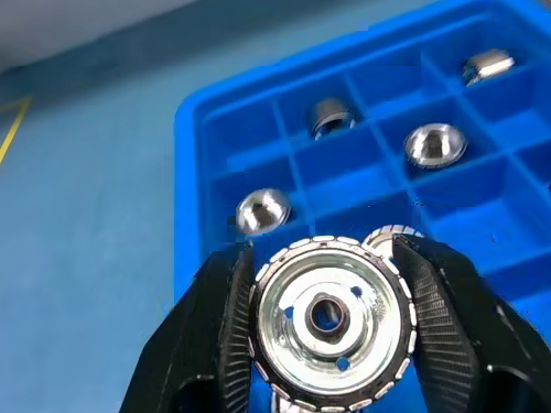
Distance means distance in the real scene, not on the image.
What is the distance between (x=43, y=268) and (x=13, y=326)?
0.04 metres

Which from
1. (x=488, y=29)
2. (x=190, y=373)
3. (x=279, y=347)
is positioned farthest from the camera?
(x=488, y=29)

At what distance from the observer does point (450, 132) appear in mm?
232

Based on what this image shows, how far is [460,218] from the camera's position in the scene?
22.6 cm

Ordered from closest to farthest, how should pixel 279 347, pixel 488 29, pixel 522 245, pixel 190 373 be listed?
pixel 190 373
pixel 279 347
pixel 522 245
pixel 488 29

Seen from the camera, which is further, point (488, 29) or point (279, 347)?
point (488, 29)

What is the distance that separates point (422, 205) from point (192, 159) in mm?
123

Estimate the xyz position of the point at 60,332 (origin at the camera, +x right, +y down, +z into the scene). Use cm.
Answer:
(-13.3, 7.8, 27.0)

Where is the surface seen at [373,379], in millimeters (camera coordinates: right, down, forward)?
(19, 34, 85)

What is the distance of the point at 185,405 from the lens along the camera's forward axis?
6.4 centimetres

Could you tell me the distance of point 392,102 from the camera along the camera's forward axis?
28.4 cm

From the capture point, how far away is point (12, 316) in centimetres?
28.9

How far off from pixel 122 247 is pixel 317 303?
0.24 m

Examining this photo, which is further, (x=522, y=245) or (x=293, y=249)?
(x=522, y=245)

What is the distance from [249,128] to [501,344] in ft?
0.78

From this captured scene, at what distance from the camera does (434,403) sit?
80 mm

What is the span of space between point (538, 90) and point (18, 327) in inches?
13.78

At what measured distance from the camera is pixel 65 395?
0.24 metres

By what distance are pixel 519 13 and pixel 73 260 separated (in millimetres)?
327

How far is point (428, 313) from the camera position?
8.2cm

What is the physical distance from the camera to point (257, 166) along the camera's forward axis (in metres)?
0.25

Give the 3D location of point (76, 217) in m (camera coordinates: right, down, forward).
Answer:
(-0.155, 0.009, 0.340)

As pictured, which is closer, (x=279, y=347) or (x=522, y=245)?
(x=279, y=347)
